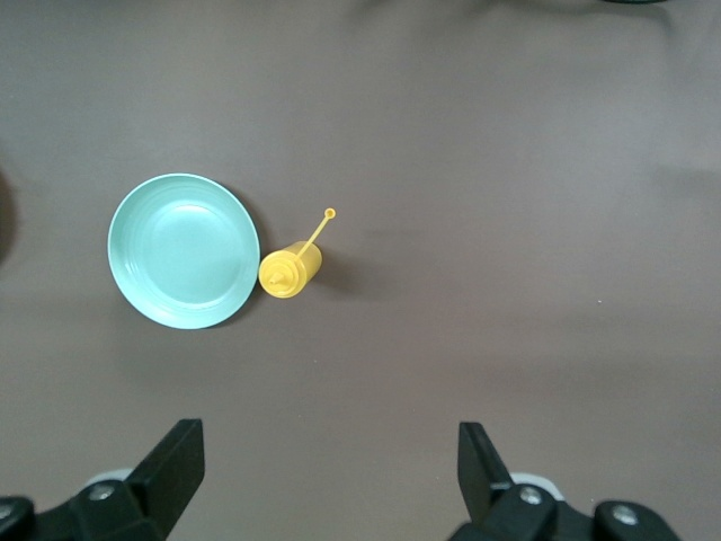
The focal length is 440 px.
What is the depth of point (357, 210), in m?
0.560
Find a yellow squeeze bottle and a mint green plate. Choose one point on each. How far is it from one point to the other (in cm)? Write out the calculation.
Yellow squeeze bottle: at (288, 267), depth ≈ 42.2 cm
Mint green plate: at (184, 250), depth ≈ 57.3 cm
Offset in the image plane ≈ 16.6 cm
Depth offset = 57.3 - 42.2 = 15.1 cm
Straight-line distance = sqrt(offset in the image plane^2 + depth offset^2) = sqrt(16.6^2 + 15.1^2) = 22.4 cm
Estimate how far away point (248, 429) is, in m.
0.610
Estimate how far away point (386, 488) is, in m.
0.613
